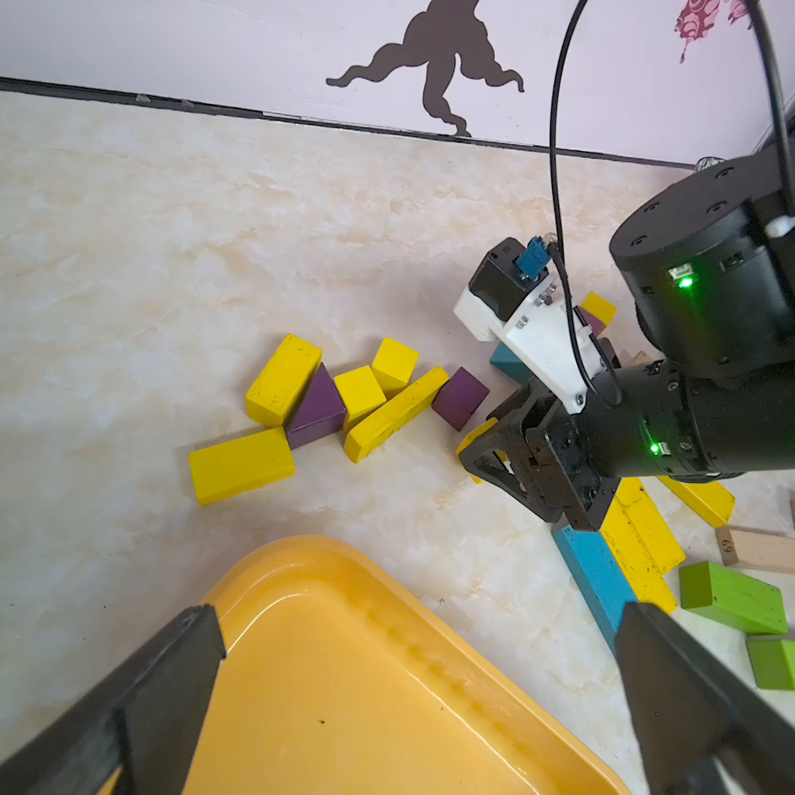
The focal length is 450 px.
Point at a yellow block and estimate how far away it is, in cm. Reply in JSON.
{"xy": [280, 385], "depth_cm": 30.3}
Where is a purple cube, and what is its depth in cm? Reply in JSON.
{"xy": [461, 395], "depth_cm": 34.0}
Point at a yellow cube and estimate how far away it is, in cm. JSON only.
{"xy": [395, 357], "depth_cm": 33.9}
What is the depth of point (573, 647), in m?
0.298
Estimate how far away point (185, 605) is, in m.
0.252
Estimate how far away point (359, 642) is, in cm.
26.3
